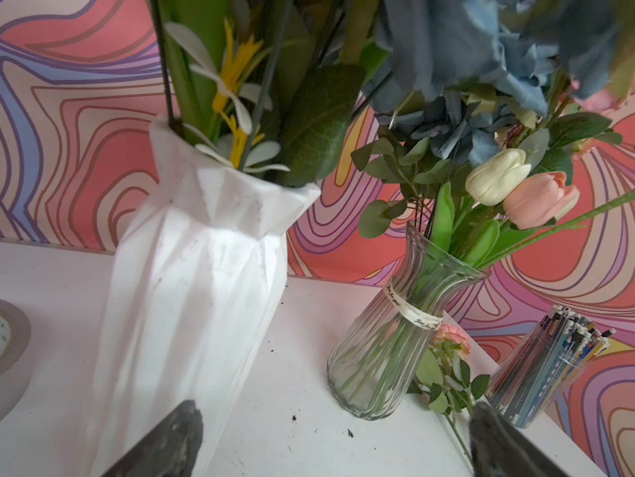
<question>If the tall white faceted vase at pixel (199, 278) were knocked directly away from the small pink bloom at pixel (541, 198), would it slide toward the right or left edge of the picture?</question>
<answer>left</answer>
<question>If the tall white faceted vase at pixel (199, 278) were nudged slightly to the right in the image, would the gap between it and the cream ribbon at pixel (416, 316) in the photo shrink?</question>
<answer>yes</answer>
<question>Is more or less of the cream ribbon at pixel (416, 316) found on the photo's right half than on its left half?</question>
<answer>more</answer>
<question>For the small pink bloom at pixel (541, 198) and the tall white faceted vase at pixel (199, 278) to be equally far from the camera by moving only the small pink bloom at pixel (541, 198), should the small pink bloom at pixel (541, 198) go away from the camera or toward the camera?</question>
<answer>toward the camera</answer>
